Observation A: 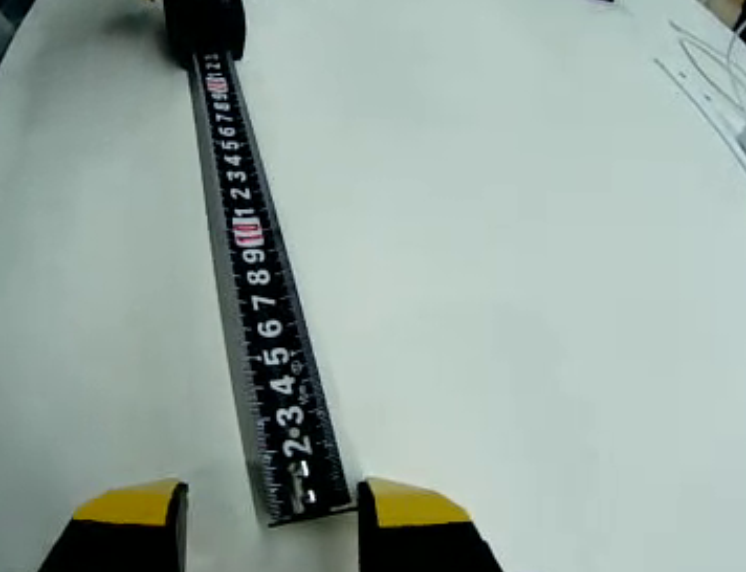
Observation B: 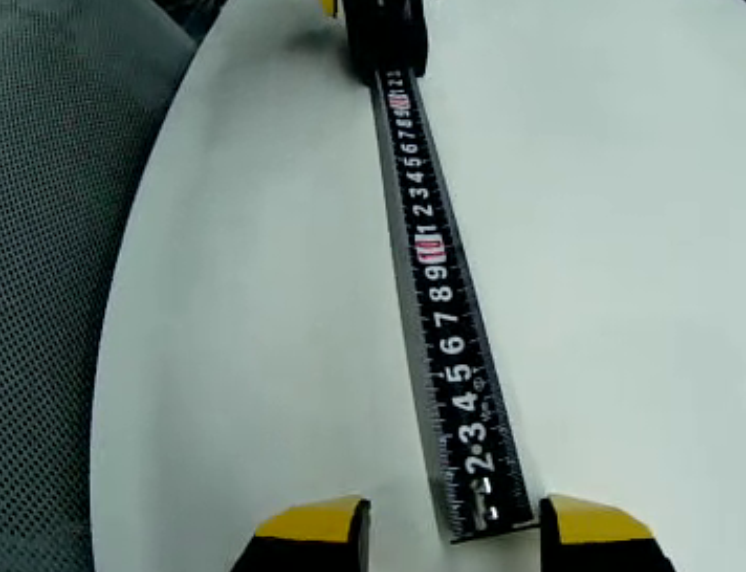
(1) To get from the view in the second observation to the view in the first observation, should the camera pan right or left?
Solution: right
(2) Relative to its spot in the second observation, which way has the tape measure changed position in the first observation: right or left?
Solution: left
